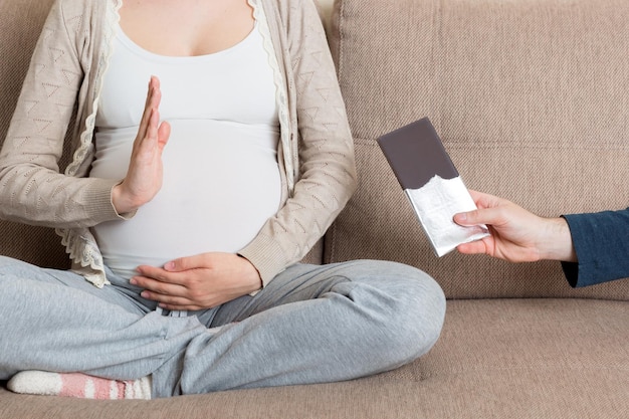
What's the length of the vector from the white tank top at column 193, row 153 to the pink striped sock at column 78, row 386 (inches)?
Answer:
Around 14.7 inches, point to point.
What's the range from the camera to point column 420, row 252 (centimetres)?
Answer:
It's about 183.7 centimetres away.
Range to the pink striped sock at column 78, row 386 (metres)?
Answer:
The camera is 1.526 metres from the pink striped sock at column 78, row 386.
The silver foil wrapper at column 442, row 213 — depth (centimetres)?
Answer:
159.4 centimetres.
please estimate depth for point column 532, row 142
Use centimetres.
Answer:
Maybe 185.3 centimetres.
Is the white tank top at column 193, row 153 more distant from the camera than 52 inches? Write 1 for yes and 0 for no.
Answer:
1
